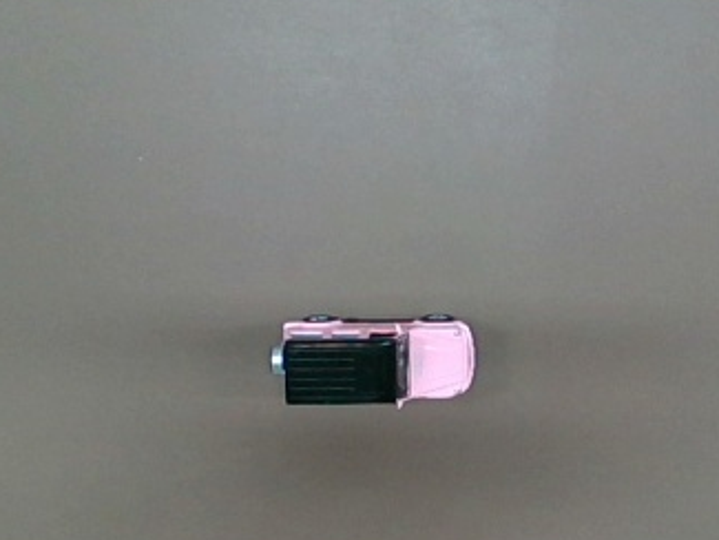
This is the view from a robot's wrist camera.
The pink jeep toy at <332, 359> length (centimeters)? Leave out the unit. 13.0
